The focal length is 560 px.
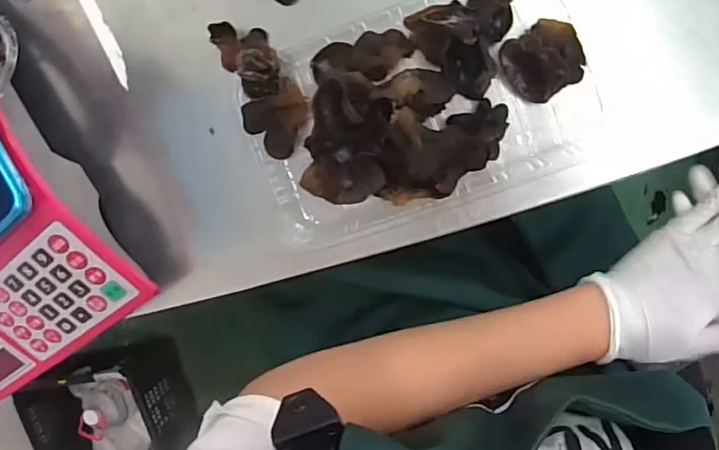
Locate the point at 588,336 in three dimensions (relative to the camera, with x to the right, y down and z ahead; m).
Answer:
(0.145, 0.068, 0.326)

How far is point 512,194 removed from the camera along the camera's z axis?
359 millimetres

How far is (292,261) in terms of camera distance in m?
0.371

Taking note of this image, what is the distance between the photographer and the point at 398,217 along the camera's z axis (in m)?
0.351

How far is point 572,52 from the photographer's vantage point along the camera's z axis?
318 mm

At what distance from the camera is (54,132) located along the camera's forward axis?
0.398 metres

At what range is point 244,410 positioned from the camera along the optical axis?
0.960 feet

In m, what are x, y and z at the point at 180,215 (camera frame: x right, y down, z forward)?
(-0.144, -0.007, 0.438)

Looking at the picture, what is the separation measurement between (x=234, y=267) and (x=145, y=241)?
8.3 centimetres

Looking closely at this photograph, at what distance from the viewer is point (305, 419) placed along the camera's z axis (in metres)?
0.255

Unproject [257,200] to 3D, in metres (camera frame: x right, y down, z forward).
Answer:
(-0.068, -0.016, 0.371)

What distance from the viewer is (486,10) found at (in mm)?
317

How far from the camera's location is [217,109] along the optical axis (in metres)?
0.369
